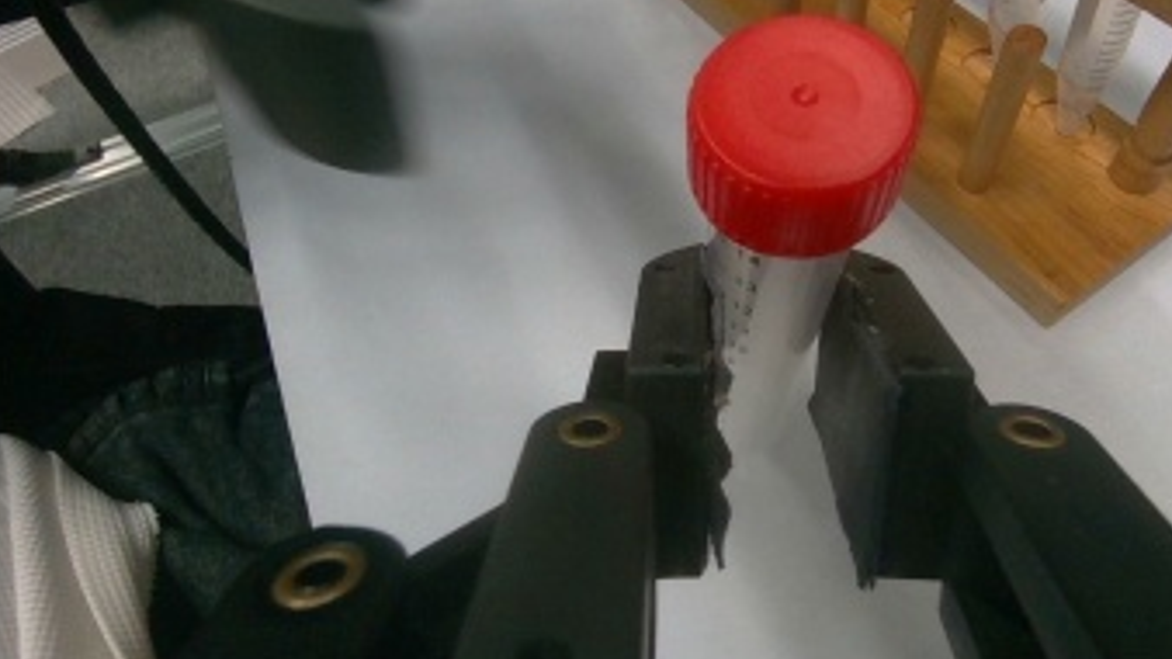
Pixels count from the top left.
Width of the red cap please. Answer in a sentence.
Edge to edge, the red cap spans 16 mm.
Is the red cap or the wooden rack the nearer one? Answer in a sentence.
The nearer to the camera, of the red cap and the wooden rack, is the red cap.
